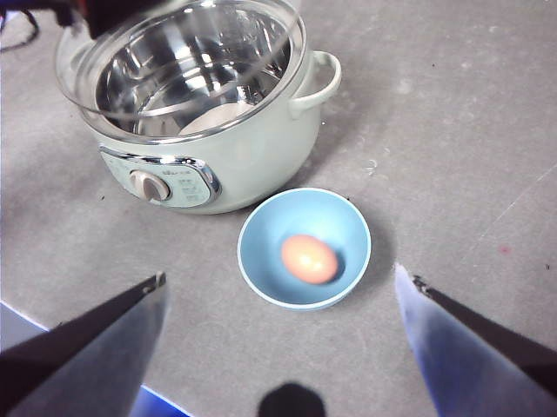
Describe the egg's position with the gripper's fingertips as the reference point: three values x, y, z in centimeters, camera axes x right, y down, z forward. (2.2, 2.2, 23.1)
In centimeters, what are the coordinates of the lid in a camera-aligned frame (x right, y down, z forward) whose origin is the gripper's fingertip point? (-12.3, -20.0, 35.6)
